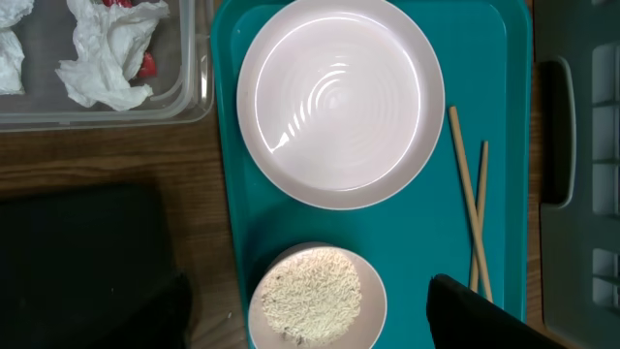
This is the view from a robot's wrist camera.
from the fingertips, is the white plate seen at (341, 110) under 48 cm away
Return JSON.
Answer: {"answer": true}
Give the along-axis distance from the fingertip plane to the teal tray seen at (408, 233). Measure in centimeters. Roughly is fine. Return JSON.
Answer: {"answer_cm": 19}
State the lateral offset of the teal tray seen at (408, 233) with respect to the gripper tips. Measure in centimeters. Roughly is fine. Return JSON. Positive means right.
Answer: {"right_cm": 10}
